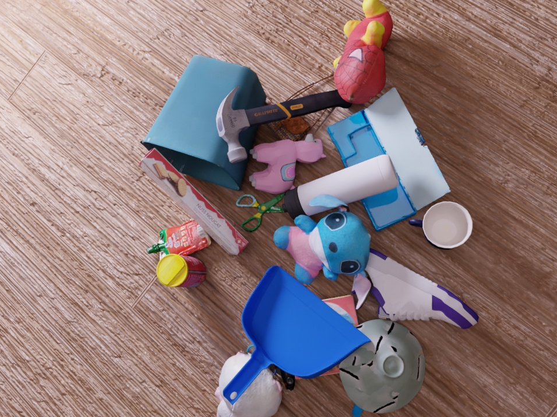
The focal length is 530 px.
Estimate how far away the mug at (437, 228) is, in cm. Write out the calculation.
Edge pixels: (425, 237), (468, 211)
Real span parallel to the image plane: about 9.6 cm
Span in pixels = sqrt((468 - 425)^2 + (237 - 211)^2) = 50 px
Depth = focal length * real span / span in pixels = 530 * 9.6 / 50 = 101.8 cm
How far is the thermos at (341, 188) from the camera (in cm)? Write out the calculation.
Edge pixels: (283, 206), (394, 169)
Real span parallel to the image plane: about 23.3 cm
Span in pixels = sqrt((394 - 283)^2 + (206 - 169)^2) = 117 px
Depth = focal length * real span / span in pixels = 530 * 23.3 / 117 = 105.5 cm
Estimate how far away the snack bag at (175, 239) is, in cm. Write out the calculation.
Edge pixels: (147, 251), (206, 232)
Real span parallel to the image plane: about 13.7 cm
Span in pixels = sqrt((206 - 147)^2 + (251 - 232)^2) = 62 px
Depth = focal length * real span / span in pixels = 530 * 13.7 / 62 = 117.1 cm
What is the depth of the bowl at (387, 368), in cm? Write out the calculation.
Edge pixels: (382, 319), (382, 413)
Real span parallel to the image plane: about 17.6 cm
Span in pixels = 413 - 319 = 94 px
Depth = focal length * real span / span in pixels = 530 * 17.6 / 94 = 99.2 cm
